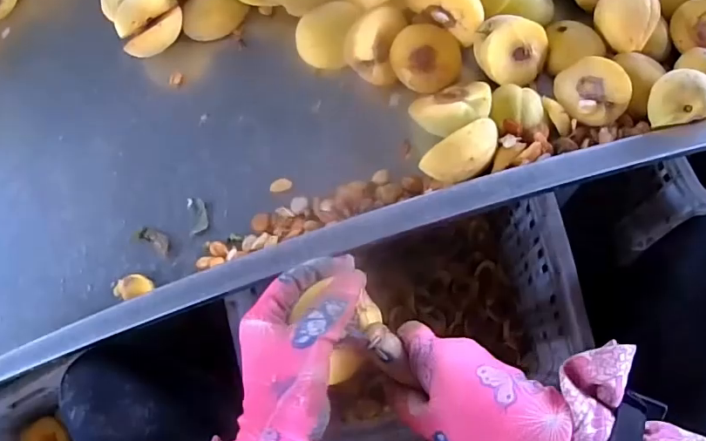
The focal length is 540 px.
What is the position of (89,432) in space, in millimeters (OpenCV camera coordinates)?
(-215, 160, 369)

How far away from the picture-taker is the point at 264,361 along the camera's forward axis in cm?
30.3

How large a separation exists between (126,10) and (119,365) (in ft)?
1.146

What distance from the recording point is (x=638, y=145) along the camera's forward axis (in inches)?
14.73

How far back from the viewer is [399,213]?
38.4cm

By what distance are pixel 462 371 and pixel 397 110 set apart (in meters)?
0.246

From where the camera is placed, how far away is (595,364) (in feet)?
0.951

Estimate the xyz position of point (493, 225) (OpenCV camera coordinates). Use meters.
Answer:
(0.210, 0.004, 0.793)

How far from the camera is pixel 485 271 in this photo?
2.466ft

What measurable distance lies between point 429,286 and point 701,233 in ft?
1.358

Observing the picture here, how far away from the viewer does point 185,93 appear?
0.511 meters

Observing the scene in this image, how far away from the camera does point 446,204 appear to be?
1.255 feet

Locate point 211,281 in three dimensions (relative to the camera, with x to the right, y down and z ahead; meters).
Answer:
(-0.107, 0.044, 0.394)

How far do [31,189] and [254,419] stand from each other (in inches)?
16.24

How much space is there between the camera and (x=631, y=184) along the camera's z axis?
0.729 metres

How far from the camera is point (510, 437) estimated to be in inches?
11.13

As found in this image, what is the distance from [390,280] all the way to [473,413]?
1.505 feet

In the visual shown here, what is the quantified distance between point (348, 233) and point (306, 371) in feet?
0.396
